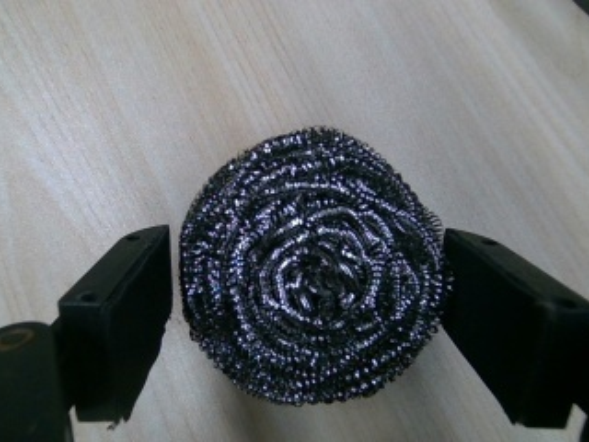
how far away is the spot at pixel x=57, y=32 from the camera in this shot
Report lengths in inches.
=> Somewhere near 4.6 in.
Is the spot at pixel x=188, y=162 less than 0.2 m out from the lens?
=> Yes.
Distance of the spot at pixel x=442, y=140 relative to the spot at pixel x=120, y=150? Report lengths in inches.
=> Roughly 3.8 in in a straight line.
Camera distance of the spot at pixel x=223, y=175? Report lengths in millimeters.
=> 84 mm from the camera.
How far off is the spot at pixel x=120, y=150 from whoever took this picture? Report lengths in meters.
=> The depth is 0.116 m.
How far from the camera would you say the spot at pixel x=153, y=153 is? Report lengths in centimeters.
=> Close to 11.6 cm.
